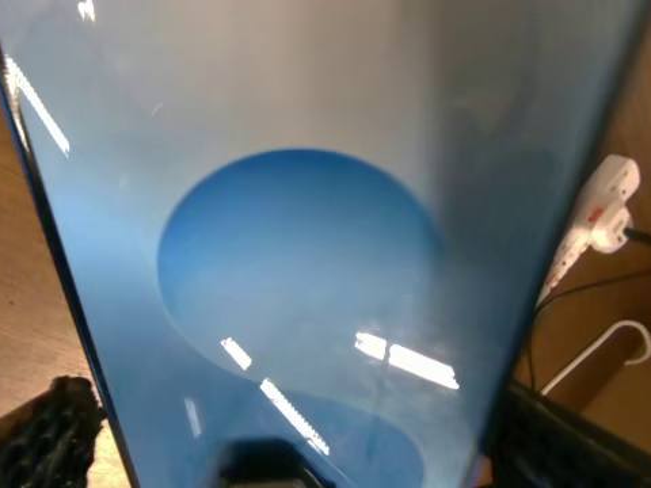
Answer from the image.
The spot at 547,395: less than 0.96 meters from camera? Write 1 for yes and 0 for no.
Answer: 1
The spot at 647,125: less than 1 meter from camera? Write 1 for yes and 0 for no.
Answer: 1
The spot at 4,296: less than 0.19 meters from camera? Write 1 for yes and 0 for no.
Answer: 0
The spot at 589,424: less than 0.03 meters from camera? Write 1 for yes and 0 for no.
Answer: 0
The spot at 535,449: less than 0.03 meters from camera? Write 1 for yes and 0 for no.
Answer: 0
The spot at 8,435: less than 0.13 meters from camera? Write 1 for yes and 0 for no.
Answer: 1
